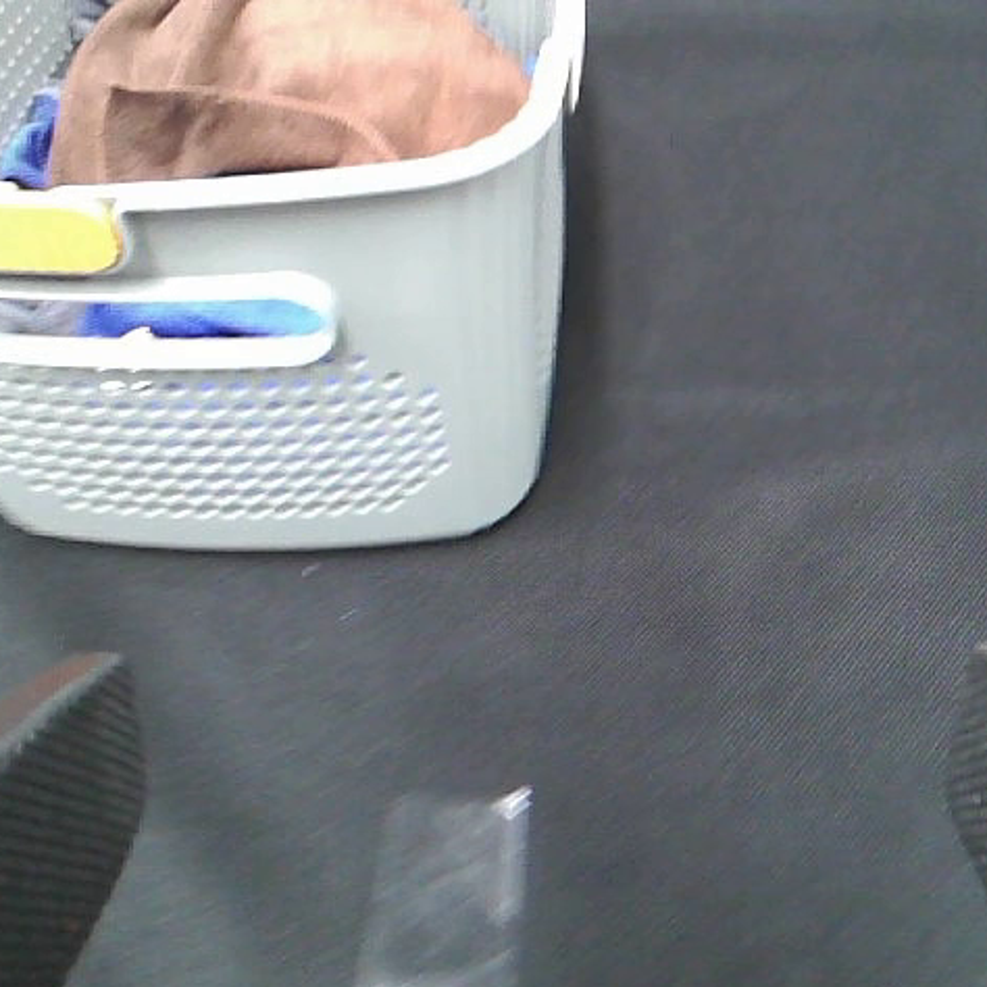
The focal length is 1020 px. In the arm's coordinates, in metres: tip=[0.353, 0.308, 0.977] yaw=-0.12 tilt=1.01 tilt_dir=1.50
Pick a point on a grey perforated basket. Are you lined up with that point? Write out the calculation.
Grey perforated basket: at (263, 417)
Spot straight below the gripper: below the picture
Offset right in the picture ~ -0.101 m
Offset up in the picture ~ 0.170 m
Picture right, in the arm's axes = (cos(yaw), sin(yaw)) = (cos(-0.12), sin(-0.12)) = (0.993, -0.120)
Picture up, in the arm's axes = (-sin(yaw), cos(yaw)) = (0.120, 0.993)
Move = offset right * picture right + offset up * picture up = -0.101 * (0.993, -0.120) + 0.170 * (0.120, 0.993) = (-0.080, 0.181) m
Goal = tip + move = (0.353, 0.308) + (-0.080, 0.181) = (0.273, 0.489) m
Distance to move = sqrt((-0.080)**2 + 0.181**2) = 0.198 m
Lined up (within 0.02 m)? 0.198 >= 0.02, so no
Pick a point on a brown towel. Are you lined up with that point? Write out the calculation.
Brown towel: at (284, 94)
Spot straight below the gripper: below the picture
Offset right in the picture ~ -0.123 m
Offset up in the picture ~ 0.354 m
Picture right, in the arm's axes = (cos(yaw), sin(yaw)) = (cos(-0.12), sin(-0.12)) = (0.993, -0.120)
Picture up, in the arm's axes = (-sin(yaw), cos(yaw)) = (0.120, 0.993)
Move = offset right * picture right + offset up * picture up = -0.123 * (0.993, -0.120) + 0.354 * (0.120, 0.993) = (-0.080, 0.366) m
Goal = tip + move = (0.353, 0.308) + (-0.080, 0.366) = (0.273, 0.674) m
Distance to move = sqrt((-0.080)**2 + 0.366**2) = 0.375 m
Lined up (within 0.02 m)? 0.375 >= 0.02, so no
